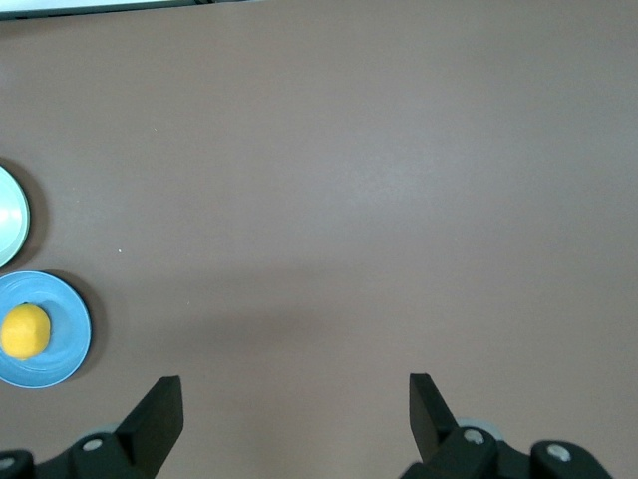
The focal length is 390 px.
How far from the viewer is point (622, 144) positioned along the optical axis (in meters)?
0.61

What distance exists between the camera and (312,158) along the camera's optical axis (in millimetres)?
626

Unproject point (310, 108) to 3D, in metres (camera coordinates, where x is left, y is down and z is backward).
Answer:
(0.018, -0.214, -0.621)

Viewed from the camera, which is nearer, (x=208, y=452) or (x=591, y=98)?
(x=591, y=98)

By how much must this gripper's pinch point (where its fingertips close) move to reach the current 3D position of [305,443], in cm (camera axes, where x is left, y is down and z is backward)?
(1.7, 29.0, -49.8)

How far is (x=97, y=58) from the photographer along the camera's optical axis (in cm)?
62.4

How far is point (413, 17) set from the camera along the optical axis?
606 mm

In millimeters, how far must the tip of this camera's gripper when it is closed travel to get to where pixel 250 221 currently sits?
493

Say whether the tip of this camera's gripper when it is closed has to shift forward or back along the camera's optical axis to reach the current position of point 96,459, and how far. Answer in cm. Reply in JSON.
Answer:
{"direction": "back", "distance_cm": 6.7}

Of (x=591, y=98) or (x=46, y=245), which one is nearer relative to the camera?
(x=591, y=98)

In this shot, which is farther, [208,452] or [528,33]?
[208,452]

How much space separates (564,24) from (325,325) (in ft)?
2.01

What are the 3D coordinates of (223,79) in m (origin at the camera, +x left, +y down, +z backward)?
(0.158, -0.261, -0.621)

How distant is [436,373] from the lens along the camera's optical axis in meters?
0.65

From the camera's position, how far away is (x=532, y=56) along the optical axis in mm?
605

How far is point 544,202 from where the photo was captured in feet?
2.04

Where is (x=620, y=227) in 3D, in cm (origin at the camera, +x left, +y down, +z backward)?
(-48.6, -2.3, -62.1)

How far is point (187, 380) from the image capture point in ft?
2.16

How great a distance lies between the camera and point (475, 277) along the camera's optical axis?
63.3 centimetres

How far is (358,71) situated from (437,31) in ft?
0.46

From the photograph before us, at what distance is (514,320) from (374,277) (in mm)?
245

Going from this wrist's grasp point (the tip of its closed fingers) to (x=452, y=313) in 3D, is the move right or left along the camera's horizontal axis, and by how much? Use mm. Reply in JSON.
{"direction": "right", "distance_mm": 227}

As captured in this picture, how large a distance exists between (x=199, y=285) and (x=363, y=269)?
0.28m

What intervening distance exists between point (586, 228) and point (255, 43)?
2.014 ft

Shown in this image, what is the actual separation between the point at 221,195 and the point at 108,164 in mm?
197
